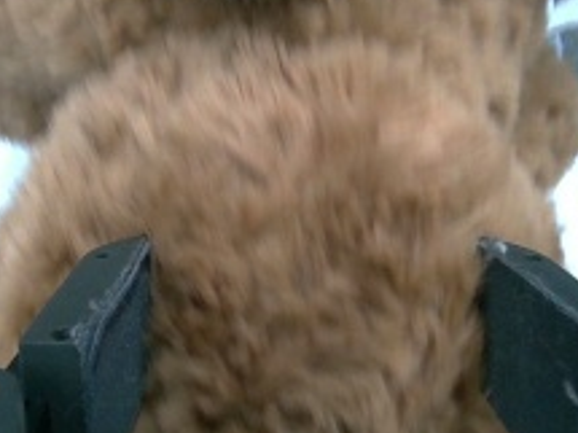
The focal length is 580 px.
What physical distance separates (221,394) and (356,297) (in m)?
0.025

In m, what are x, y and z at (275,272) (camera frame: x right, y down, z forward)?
(-0.002, 0.009, 0.089)

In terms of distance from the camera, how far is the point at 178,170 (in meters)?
0.093

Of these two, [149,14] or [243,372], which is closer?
[243,372]

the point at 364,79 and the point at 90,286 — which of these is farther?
the point at 364,79

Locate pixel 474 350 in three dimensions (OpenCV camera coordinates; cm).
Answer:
(2.9, 2.1, 9.2)

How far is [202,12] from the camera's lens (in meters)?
0.115

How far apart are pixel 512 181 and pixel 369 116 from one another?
0.090 feet

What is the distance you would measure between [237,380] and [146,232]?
2.8 centimetres

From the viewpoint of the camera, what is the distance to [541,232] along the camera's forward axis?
0.102m

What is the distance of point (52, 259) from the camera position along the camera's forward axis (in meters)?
0.094

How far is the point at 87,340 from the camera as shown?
0.065 meters

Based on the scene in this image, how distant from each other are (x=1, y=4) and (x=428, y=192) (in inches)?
3.82

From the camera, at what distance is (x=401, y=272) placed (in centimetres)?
9.0

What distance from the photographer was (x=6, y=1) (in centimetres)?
12.0

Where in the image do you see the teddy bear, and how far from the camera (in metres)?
[294, 254], 0.090 metres

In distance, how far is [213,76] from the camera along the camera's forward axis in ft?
0.324

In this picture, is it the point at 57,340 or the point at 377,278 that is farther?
the point at 377,278
